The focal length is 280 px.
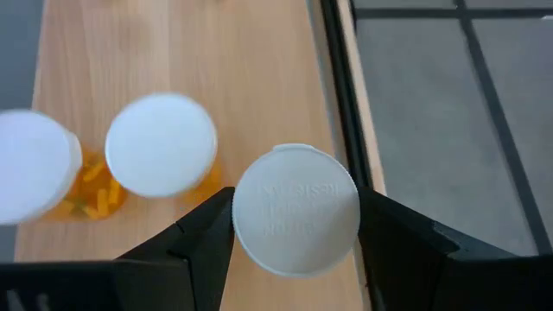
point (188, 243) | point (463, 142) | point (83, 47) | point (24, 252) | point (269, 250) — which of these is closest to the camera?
point (188, 243)

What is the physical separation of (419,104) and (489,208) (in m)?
0.519

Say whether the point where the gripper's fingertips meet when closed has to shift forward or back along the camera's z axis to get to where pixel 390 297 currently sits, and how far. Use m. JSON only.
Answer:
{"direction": "back", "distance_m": 0.023}

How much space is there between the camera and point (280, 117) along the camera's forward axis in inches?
7.75

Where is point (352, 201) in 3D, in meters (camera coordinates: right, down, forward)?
(0.027, 0.017, 0.097)

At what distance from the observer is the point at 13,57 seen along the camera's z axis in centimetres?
34.0

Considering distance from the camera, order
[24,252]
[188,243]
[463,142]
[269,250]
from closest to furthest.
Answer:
[188,243] < [269,250] < [24,252] < [463,142]

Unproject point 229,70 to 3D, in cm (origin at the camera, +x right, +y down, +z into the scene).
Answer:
(-3.3, -6.0, 20.4)

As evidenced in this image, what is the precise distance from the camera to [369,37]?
1.334m

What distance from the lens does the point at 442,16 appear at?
141.9cm

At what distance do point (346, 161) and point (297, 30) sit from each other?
167mm

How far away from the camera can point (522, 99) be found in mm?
1320

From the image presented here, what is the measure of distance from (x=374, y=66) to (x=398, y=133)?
33.7 centimetres

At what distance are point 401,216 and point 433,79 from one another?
4.786 feet

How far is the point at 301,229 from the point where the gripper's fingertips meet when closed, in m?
0.017

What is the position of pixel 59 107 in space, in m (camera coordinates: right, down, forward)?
(-0.145, -0.031, 0.186)

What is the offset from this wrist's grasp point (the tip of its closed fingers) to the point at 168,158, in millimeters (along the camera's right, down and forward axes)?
(-54, -16, 5)

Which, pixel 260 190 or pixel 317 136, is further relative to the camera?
pixel 317 136

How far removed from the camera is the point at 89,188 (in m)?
0.158

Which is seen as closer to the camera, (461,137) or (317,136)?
(317,136)

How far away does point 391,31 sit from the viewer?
1.358m

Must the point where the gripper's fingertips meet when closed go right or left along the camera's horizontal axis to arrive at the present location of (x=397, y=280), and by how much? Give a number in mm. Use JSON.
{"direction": "right", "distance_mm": 25}

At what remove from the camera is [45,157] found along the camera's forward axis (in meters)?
0.111

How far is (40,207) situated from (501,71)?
178.5cm

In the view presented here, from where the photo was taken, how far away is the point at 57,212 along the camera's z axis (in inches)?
6.33

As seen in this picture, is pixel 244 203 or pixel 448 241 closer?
pixel 448 241

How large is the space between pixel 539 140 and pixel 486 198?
0.417 meters
